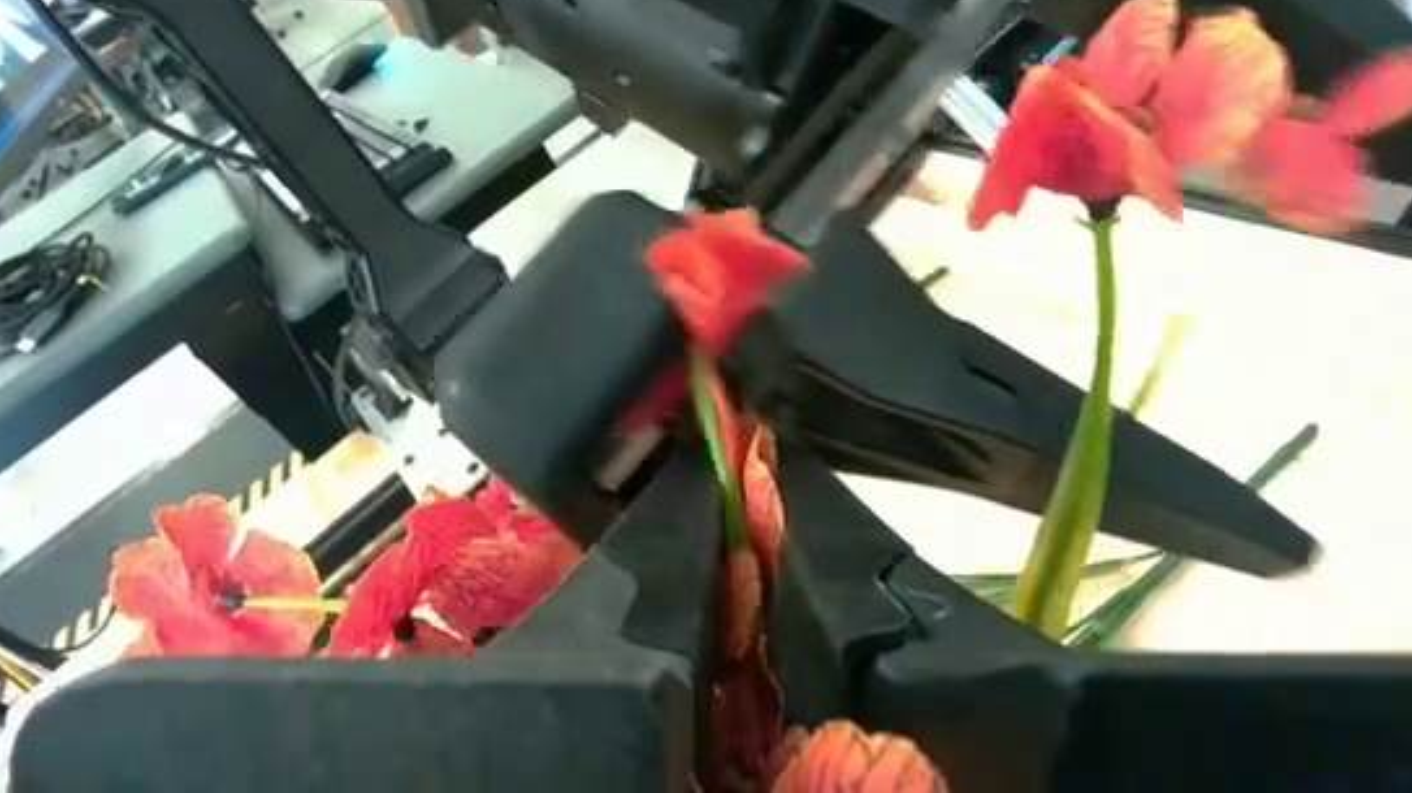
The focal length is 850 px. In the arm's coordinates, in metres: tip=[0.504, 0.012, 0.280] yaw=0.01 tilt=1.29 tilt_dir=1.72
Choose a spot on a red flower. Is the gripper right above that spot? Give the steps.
Red flower: pixel (721, 276)
Going straight down, the gripper lands at: (727, 479)
Gap right in the picture ≈ 0.010 m
Gap up in the picture ≈ 0.009 m
Picture right, in the arm's axes = (cos(yaw), sin(yaw)) = (cos(0.01), sin(0.01)) = (1.000, 0.010)
Picture up, in the arm's axes = (-sin(yaw), cos(yaw)) = (-0.010, 1.000)
Move = gap right × picture right + gap up × picture up = 0.010 × (1.000, 0.010) + 0.009 × (-0.010, 1.000) = (0.010, 0.009) m
New position = tip + move = (0.504, 0.012) + (0.010, 0.009) = (0.514, 0.021) m
Length of the move = √(0.010² + 0.009²) = 0.013 m
Lined up (within 0.02 m)? 0.013 < 0.02, so yes
